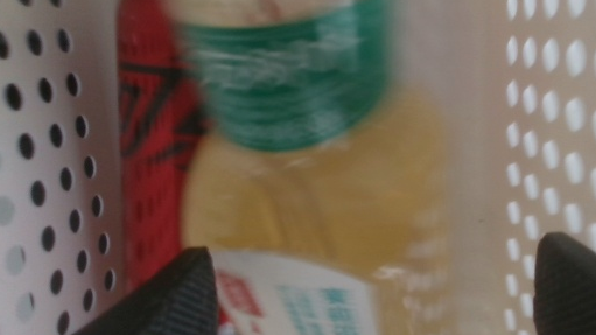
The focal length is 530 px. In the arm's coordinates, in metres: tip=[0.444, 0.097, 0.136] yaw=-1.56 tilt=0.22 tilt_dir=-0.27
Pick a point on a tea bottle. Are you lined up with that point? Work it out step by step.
Tea bottle: pixel (327, 159)
Going straight down, the gripper lands at: (362, 201)
Error right in the picture ≈ -0.013 m
Error up in the picture ≈ 0.015 m
Picture right, in the arm's axes = (cos(yaw), sin(yaw)) = (cos(-1.56), sin(-1.56)) = (0.011, -1.000)
Picture up, in the arm's axes = (-sin(yaw), cos(yaw)) = (1.000, 0.011)
Move = error right × picture right + error up × picture up = -0.013 × (0.011, -1.000) + 0.015 × (1.000, 0.011) = (0.015, 0.013) m
Goal = tip + move = (0.444, 0.097) + (0.015, 0.013) = (0.459, 0.110) m
Distance to move = √(0.015² + 0.013²) = 0.01985 m
Lined up (within 0.02 m)? 0.01985 < 0.02, so yes
